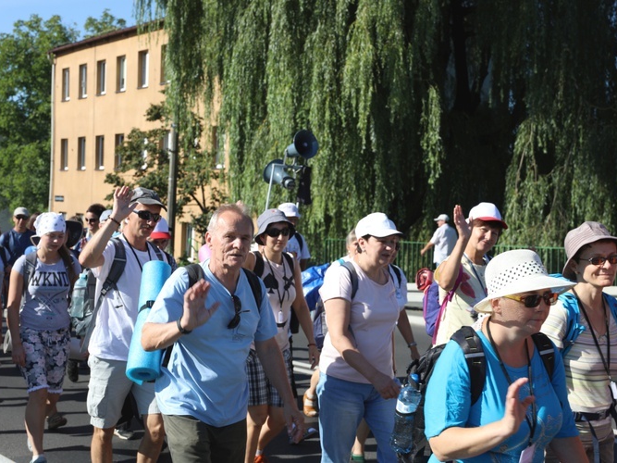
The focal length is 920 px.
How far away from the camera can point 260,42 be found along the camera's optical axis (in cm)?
1820

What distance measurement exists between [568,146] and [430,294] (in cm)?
1131

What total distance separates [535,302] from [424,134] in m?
14.5

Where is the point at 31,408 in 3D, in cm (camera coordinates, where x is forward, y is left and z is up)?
(652, 196, -126)

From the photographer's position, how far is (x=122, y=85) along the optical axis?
138ft

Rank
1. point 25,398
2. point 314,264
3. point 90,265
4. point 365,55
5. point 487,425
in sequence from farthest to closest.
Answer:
point 314,264
point 365,55
point 25,398
point 90,265
point 487,425

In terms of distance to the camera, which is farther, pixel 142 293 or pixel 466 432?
pixel 142 293

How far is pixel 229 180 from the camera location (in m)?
19.2

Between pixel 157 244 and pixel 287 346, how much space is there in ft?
5.69

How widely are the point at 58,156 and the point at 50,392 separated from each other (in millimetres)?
43257

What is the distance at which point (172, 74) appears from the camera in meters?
20.4

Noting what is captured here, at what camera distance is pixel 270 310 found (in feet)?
14.9

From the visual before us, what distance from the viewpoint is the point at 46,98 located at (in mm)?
60380

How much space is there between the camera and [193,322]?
3.81 m

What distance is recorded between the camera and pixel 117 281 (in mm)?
5541

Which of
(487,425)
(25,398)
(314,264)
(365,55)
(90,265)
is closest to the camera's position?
(487,425)

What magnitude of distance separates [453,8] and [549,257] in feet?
18.8

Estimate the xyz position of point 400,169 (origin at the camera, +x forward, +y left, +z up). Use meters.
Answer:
(17.60, -1.75, 1.18)

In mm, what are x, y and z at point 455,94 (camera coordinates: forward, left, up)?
(19427, -3110, 2885)

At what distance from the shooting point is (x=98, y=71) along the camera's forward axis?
144ft

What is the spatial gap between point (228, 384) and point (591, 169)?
523 inches

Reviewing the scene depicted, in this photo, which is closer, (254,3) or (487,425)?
(487,425)
